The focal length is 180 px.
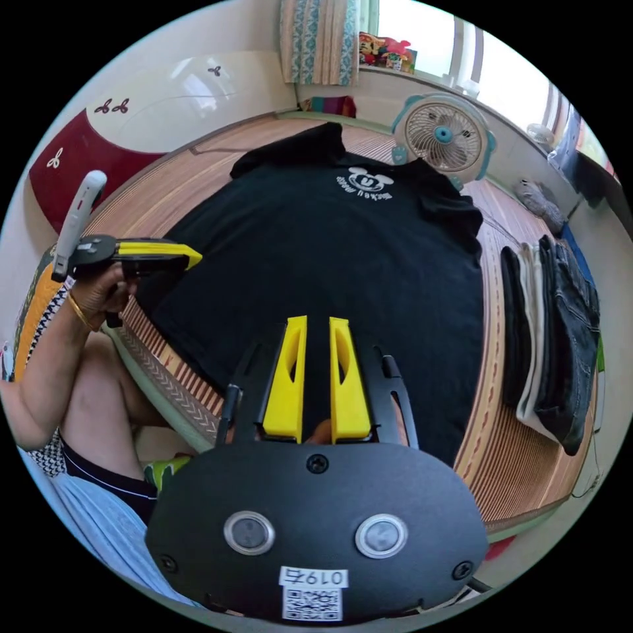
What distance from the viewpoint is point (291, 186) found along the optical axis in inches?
13.88

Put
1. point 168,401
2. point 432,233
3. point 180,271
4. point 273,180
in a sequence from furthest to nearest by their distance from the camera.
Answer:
point 273,180 > point 432,233 > point 180,271 > point 168,401

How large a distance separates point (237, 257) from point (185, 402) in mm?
231

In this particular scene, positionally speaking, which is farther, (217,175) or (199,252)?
(217,175)

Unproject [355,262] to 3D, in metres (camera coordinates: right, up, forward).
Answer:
(0.056, 0.089, 0.268)

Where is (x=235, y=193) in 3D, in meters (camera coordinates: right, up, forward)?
(-0.192, 0.297, 0.346)

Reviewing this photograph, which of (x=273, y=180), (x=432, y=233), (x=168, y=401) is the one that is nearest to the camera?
(x=168, y=401)

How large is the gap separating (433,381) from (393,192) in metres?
0.415

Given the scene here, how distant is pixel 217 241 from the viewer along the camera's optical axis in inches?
11.25

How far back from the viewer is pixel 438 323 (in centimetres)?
23.4

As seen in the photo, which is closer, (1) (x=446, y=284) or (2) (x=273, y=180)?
(1) (x=446, y=284)

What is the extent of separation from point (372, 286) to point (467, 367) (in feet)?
0.608

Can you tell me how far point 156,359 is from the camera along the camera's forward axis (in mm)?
221

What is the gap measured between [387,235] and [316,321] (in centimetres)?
20.8

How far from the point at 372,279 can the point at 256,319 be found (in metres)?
0.170

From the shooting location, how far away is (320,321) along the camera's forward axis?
0.752 feet

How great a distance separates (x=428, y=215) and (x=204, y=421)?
1.805ft

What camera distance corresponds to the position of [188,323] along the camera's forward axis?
23.0 centimetres

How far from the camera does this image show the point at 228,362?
211 millimetres

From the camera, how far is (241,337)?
0.727 ft

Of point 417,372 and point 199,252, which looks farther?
point 199,252

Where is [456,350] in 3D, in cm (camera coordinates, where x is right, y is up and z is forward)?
(19.8, -4.2, 22.0)

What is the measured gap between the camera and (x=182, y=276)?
0.852 feet
